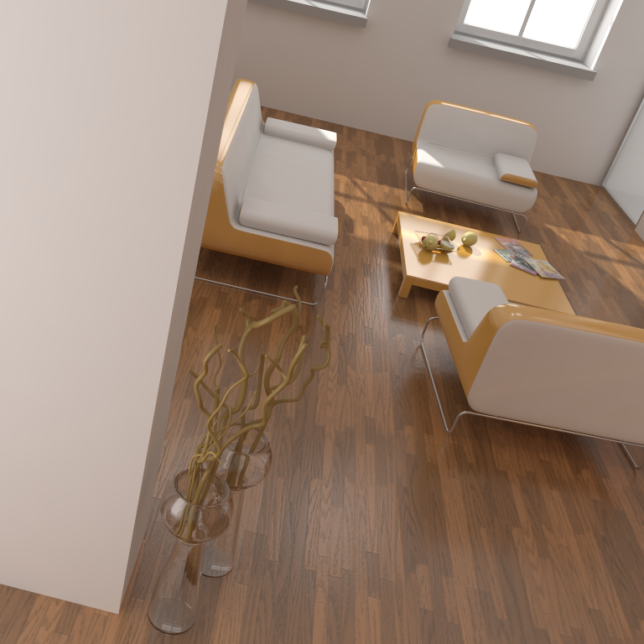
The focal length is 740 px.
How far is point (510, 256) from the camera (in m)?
4.868
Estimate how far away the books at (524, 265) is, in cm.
478.3
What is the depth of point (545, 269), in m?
4.759
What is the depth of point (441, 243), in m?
4.693
